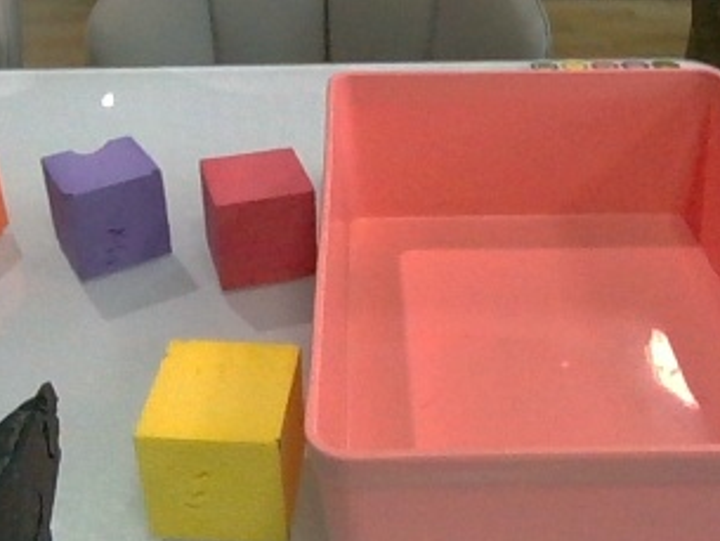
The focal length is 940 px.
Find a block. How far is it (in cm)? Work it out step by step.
Pixel: (220, 440)
Edges: (215, 540), (223, 342)
Size in the image = √((223 - 215)² + (540 - 342)²) = 198 px
True size ≈ 8.4 cm
Distance = focal length × true size / size in the image = 940 × 8.4 / 198 = 39.9 cm
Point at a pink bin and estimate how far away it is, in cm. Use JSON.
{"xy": [603, 310], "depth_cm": 54.4}
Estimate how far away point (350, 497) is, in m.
0.321
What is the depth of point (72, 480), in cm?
44.0
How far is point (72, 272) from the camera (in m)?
0.592
